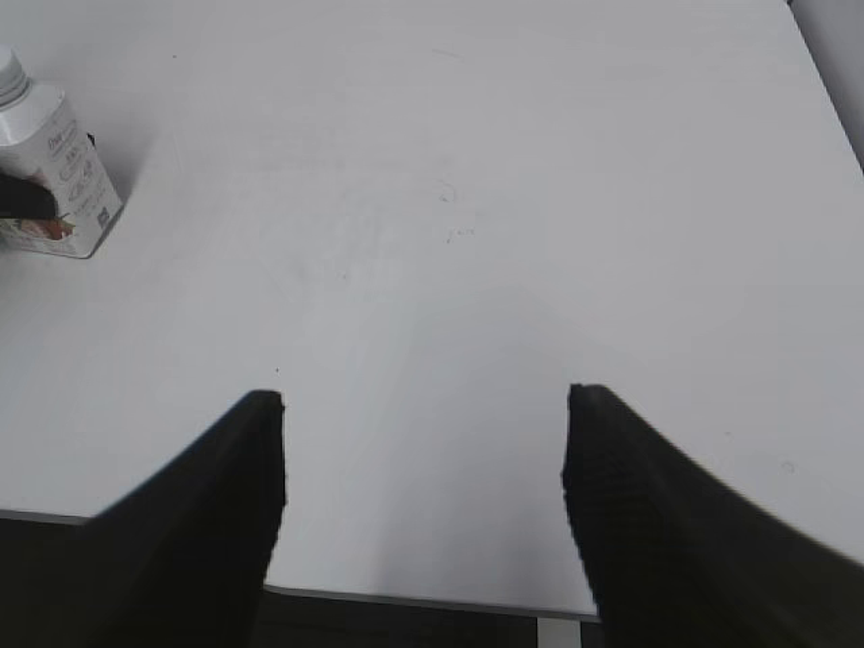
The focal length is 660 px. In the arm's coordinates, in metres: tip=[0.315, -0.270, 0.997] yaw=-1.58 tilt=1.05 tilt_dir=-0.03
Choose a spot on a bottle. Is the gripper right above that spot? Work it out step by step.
Bottle: at (54, 168)
Going straight down, the gripper lands at: (399, 644)
Offset right in the image ≈ -0.197 m
Offset up in the image ≈ 0.231 m
Image right, in the arm's axes = (cos(yaw), sin(yaw)) = (cos(-1.58), sin(-1.58)) = (-0.009, -1.000)
Image up, in the arm's axes = (-sin(yaw), cos(yaw)) = (1.000, -0.009)
Move = offset right × image right + offset up × image up = -0.197 × (-0.009, -1.000) + 0.231 × (1.000, -0.009) = (0.233, 0.195) m
New position = tip + move = (0.315, -0.270) + (0.233, 0.195) = (0.548, -0.075) m
Length of the move = √(0.233² + 0.195²) = 0.304 m
Lined up (within 0.02 m)? 0.304 ≥ 0.02, so no
